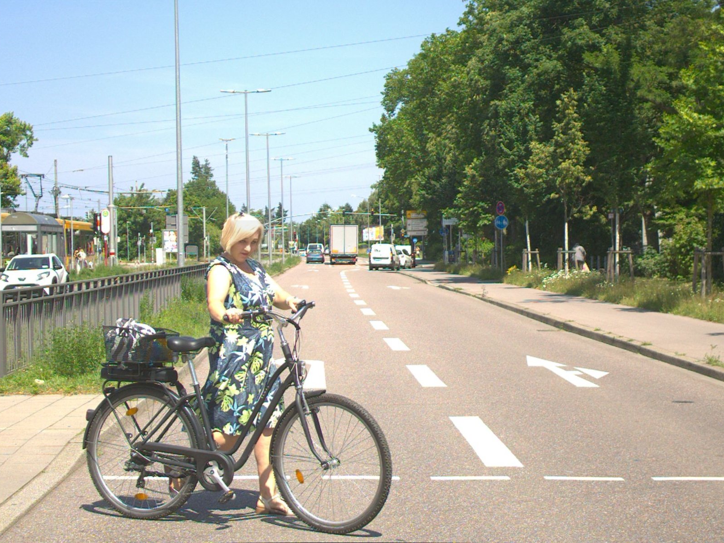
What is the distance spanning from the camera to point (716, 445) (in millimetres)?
11736

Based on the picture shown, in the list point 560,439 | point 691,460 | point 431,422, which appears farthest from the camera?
point 431,422

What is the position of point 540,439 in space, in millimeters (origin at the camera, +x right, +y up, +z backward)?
(1392, -1303, -12152)

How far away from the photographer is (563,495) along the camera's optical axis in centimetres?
943

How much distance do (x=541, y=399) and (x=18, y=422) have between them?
5384mm

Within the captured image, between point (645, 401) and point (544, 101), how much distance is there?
44501mm

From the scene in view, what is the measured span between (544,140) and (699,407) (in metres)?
44.5

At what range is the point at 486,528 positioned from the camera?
27.1 feet

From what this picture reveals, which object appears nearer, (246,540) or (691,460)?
(246,540)

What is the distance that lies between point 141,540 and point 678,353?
13790 millimetres

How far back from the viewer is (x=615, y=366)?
774 inches

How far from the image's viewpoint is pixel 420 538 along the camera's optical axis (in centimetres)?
808

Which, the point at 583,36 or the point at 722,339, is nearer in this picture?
the point at 722,339

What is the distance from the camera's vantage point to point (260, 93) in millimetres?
71147

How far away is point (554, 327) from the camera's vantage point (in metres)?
29.1

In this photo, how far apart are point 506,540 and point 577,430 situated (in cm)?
491

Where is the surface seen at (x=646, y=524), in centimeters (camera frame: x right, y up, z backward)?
(159, -140, -869)

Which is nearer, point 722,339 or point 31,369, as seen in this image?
point 31,369

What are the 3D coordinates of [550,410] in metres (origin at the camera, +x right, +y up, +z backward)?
(1.74, -1.27, -14.36)

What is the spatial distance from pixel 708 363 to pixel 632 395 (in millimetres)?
3374

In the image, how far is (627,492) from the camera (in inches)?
379

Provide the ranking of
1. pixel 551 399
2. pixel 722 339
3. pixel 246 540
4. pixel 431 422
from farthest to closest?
1. pixel 722 339
2. pixel 551 399
3. pixel 431 422
4. pixel 246 540

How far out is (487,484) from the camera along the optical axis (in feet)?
32.4
